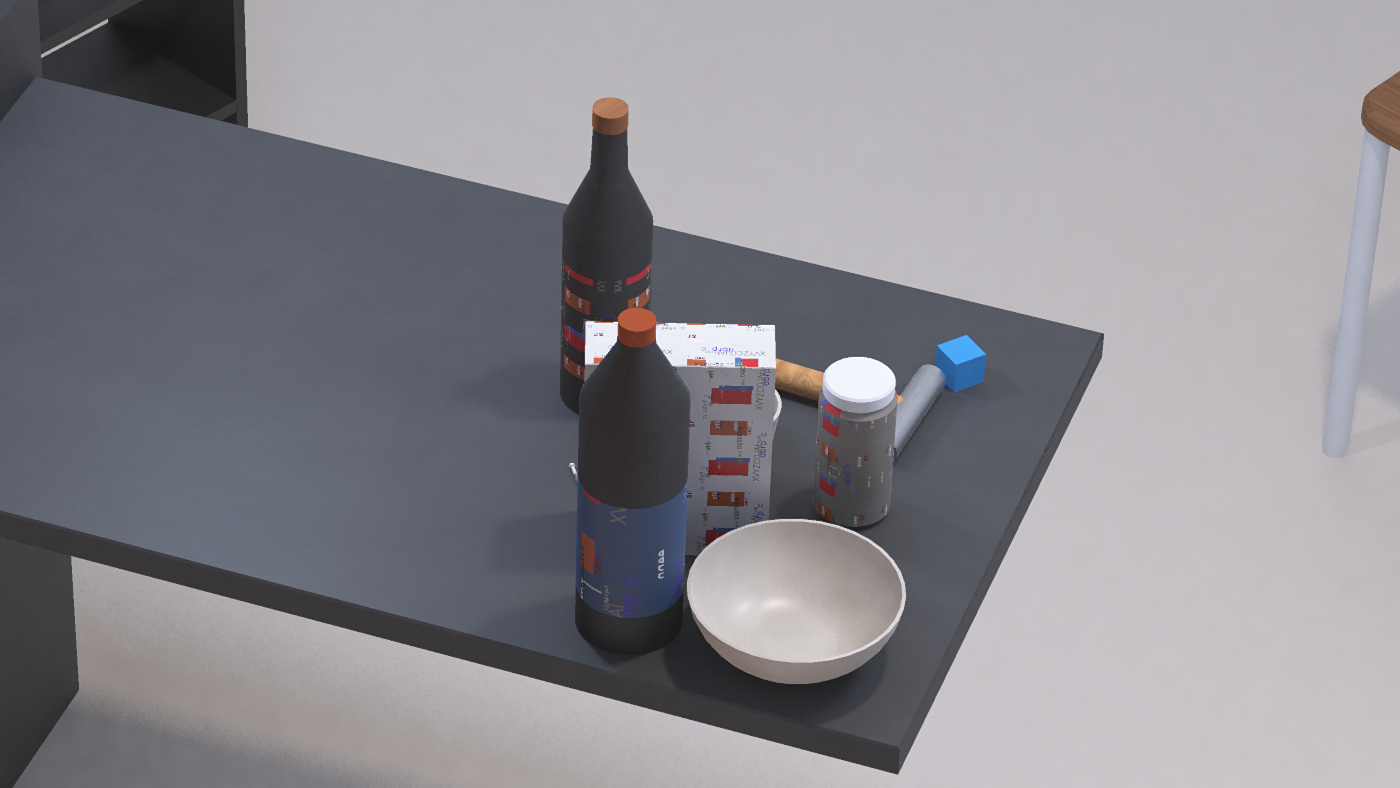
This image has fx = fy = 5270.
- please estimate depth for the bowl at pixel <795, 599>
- 4.32 m.
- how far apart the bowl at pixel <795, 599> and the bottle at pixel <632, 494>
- 0.22 m.
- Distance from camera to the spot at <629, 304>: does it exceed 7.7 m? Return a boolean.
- False
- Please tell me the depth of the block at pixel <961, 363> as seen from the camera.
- 4.53 m.
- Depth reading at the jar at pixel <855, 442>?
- 4.34 m.
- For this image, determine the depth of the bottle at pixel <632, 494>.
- 4.16 m.
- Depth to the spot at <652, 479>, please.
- 4.16 m.
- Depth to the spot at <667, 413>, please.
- 4.13 m.
